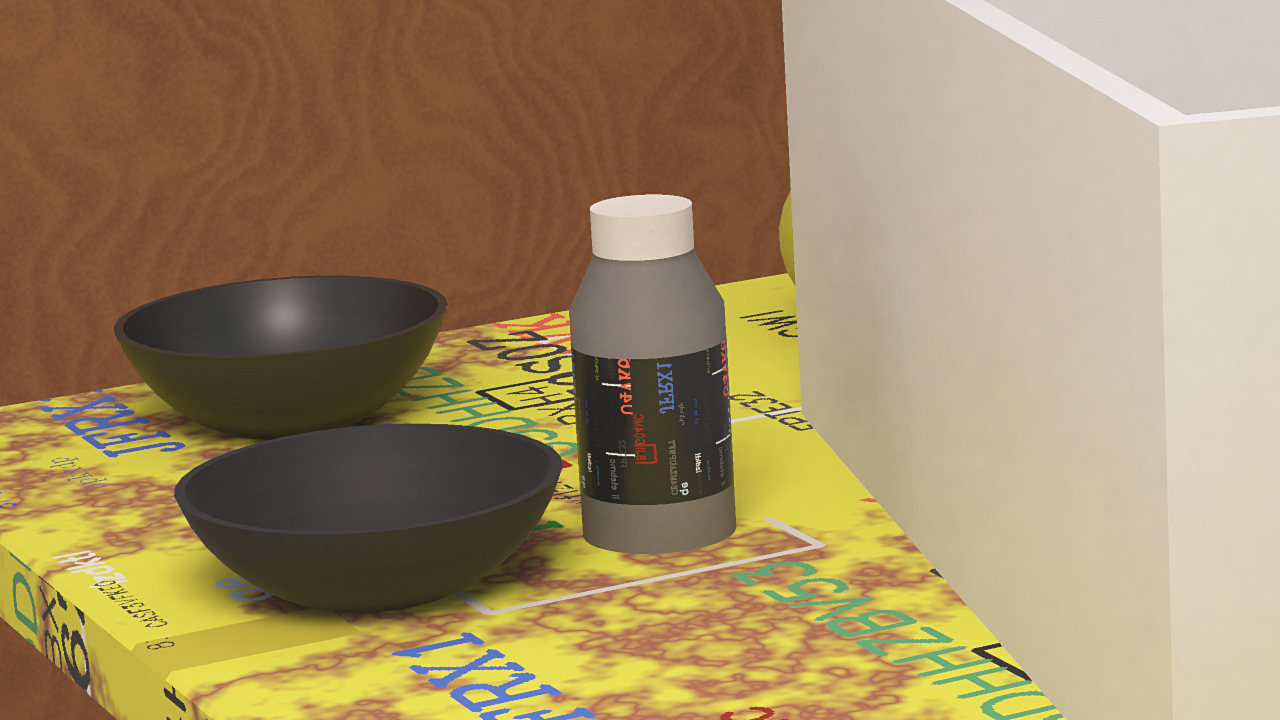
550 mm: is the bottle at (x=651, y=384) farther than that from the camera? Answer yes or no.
Yes

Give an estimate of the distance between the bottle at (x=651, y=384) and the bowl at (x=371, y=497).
Estimated: 97 mm.

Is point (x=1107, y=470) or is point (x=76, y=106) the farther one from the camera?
Point (x=76, y=106) is further away.

